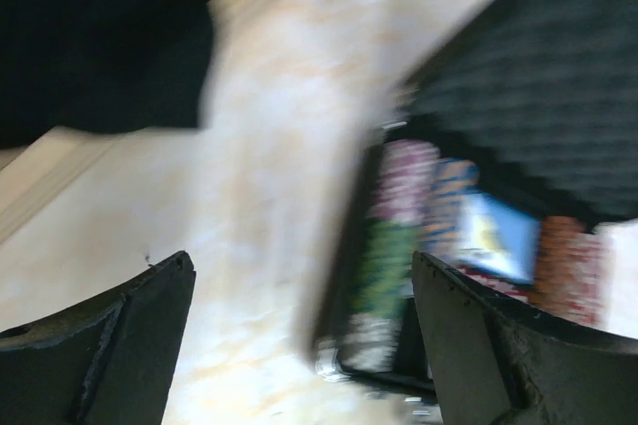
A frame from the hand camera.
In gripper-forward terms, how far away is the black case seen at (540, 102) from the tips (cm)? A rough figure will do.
17

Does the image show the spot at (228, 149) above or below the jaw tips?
above

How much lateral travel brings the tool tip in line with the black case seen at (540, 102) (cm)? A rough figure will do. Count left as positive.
-18

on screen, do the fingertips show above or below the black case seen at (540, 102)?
below

